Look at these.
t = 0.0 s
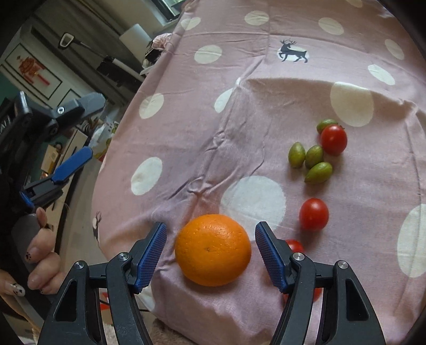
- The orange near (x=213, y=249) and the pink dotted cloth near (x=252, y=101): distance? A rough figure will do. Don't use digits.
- Nineteen centimetres.
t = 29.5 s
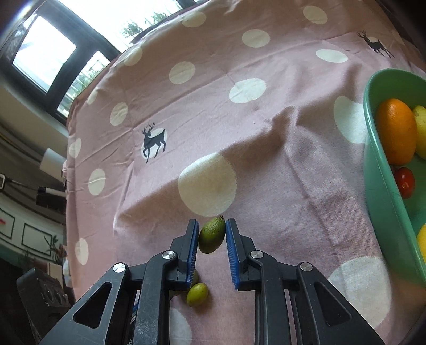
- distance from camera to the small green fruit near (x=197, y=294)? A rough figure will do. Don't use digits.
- Thirteen centimetres.
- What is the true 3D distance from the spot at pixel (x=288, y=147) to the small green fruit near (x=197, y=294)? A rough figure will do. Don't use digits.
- Sixteen centimetres.
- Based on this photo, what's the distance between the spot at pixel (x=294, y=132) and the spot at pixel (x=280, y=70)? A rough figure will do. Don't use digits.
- Seventeen centimetres.
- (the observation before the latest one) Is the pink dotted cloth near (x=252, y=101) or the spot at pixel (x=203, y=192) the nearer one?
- The spot at pixel (x=203, y=192).
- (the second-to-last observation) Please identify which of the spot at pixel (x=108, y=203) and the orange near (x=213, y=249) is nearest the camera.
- The orange near (x=213, y=249).
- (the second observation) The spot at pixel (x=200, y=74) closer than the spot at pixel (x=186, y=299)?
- No.
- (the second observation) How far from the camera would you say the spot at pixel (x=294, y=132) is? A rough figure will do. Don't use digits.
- Thirteen centimetres.
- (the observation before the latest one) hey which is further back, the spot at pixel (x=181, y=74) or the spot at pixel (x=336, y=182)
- The spot at pixel (x=181, y=74).
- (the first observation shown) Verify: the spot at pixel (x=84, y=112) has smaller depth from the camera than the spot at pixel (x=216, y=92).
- Yes.
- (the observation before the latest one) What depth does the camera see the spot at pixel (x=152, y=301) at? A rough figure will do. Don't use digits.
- Fourteen centimetres.
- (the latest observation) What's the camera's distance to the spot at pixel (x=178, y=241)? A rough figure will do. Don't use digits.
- Nine centimetres.
